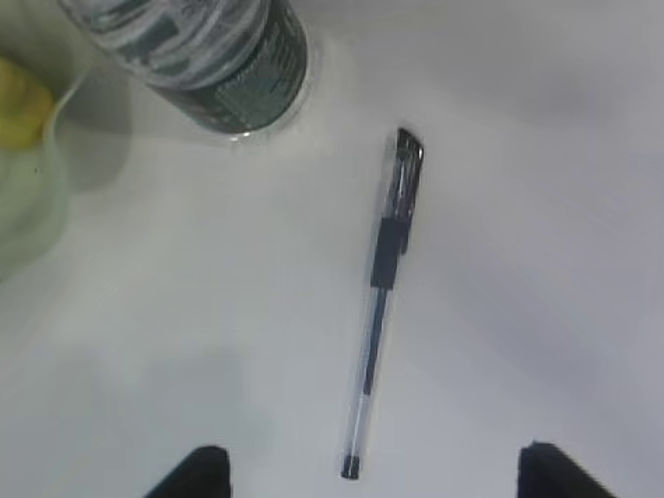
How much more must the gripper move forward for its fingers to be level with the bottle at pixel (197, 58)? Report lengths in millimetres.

~126 millimetres.

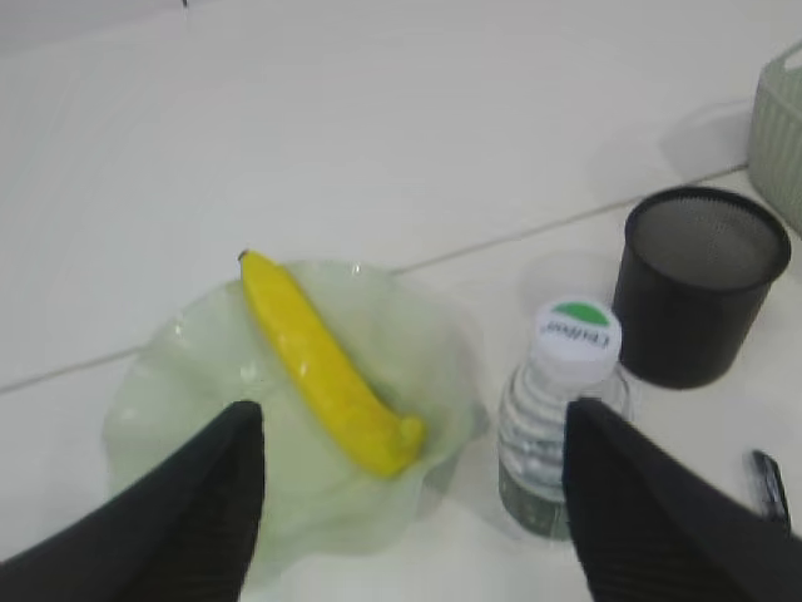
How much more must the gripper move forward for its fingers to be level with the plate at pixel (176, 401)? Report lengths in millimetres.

~240 millimetres.

